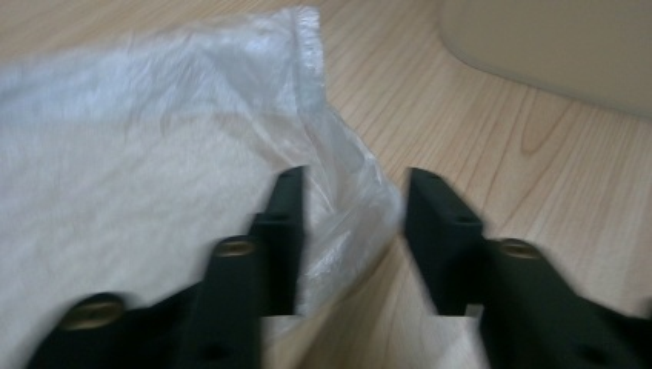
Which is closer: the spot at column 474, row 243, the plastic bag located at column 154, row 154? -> It's the spot at column 474, row 243.
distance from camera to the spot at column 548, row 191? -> Looks like 129 mm.
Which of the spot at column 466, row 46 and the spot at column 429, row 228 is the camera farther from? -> It's the spot at column 466, row 46.
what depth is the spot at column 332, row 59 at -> 155 mm.
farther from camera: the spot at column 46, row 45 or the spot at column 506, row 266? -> I'd go with the spot at column 46, row 45.
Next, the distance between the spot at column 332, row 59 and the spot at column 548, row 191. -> Close to 106 mm.
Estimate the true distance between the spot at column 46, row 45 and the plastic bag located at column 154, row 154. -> It comes to 84 mm.
